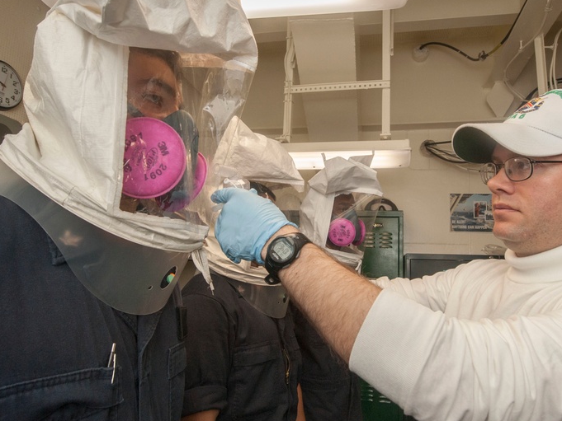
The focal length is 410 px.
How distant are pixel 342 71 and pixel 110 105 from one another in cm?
233

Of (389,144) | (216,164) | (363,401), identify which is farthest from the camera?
(363,401)

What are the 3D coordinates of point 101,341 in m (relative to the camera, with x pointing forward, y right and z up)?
(0.77, -0.31, -0.24)

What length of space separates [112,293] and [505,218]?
99 cm

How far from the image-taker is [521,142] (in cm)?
103

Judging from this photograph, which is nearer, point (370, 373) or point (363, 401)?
point (370, 373)

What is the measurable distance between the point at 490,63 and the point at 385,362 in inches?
148

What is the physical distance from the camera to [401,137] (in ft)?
12.1

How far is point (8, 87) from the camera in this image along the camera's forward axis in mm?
2680

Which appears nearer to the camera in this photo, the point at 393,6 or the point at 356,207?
the point at 393,6

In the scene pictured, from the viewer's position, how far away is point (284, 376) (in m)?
1.56

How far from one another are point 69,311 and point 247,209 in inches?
16.6

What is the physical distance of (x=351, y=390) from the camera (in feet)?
6.68

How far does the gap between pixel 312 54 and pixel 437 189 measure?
1.64m

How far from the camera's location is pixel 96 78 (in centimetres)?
72

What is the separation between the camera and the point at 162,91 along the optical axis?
0.90 metres

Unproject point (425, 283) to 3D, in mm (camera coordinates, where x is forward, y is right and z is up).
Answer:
(1434, 529, -268)

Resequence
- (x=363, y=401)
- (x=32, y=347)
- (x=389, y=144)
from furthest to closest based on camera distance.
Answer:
(x=363, y=401) > (x=389, y=144) > (x=32, y=347)

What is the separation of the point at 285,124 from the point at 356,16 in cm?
103

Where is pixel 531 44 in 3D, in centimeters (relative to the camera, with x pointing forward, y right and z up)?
(284, 182, 121)

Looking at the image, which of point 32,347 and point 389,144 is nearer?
point 32,347

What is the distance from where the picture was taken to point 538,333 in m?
0.70

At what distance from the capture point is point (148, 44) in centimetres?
77
